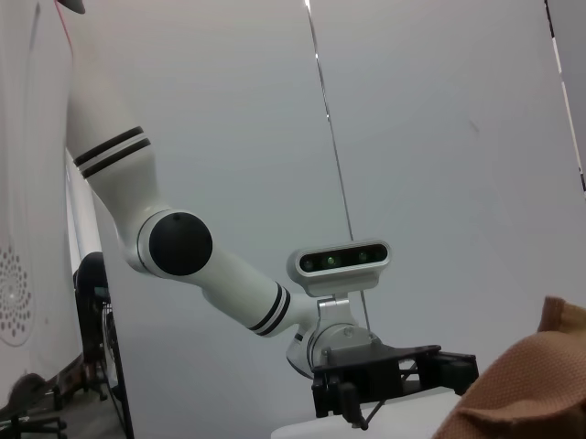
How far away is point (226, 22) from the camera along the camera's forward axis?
0.924m

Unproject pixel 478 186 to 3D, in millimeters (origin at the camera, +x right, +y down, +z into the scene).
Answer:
(305, -59, 948)

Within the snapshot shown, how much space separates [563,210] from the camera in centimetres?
95.7

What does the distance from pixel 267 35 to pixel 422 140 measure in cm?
31.4

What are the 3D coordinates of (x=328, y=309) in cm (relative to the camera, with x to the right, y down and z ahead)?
(2.9, 8.9, 55.5)

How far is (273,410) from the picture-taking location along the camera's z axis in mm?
895

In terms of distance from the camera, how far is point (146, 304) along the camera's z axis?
88.2 centimetres

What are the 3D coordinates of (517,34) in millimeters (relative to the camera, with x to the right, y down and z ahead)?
(374, -321, 960)

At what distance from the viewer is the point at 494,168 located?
951 mm

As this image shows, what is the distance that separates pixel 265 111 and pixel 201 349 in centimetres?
40.4

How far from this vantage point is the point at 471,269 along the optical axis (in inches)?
37.12

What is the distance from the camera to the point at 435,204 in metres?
0.941

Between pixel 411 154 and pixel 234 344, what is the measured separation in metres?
0.431

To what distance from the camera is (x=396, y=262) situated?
3.062 feet

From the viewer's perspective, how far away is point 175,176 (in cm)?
90.7

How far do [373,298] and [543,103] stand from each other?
0.445m

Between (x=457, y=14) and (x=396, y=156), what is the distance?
0.266 m

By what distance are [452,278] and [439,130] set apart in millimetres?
253
